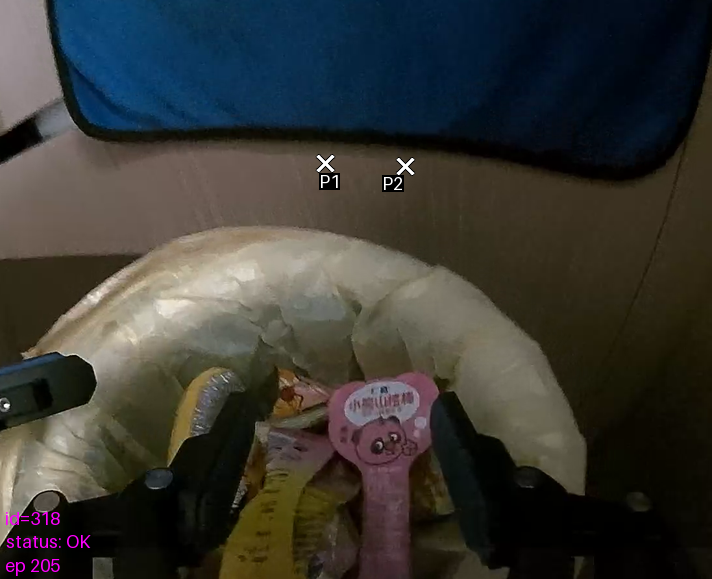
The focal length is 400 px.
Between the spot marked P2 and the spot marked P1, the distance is four centimetres.
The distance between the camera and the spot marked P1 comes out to twenty-one centimetres.
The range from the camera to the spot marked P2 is twenty centimetres.
